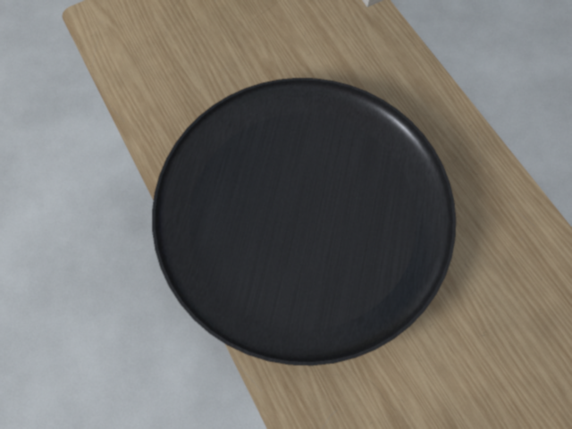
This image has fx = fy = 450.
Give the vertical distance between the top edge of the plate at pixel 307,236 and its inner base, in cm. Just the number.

1.4

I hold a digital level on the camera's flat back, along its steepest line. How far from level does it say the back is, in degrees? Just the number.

19

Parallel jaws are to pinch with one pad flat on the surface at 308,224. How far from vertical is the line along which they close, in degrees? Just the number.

0

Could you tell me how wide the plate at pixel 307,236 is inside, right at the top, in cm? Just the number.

18.8

